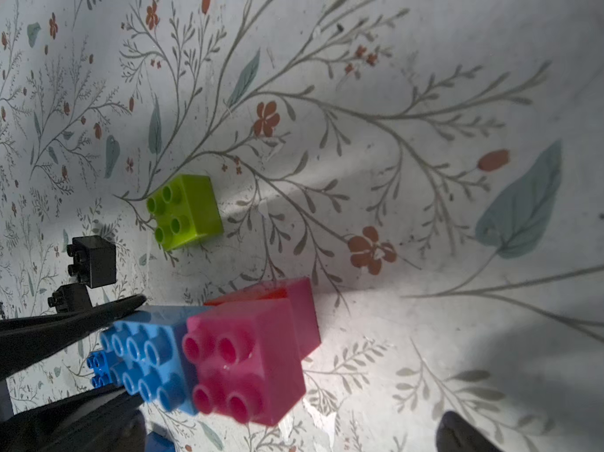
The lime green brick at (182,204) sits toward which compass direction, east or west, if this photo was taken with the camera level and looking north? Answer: west
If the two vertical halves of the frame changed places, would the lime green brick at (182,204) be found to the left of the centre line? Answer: no
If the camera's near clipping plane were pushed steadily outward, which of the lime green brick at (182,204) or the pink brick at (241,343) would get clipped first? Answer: the pink brick
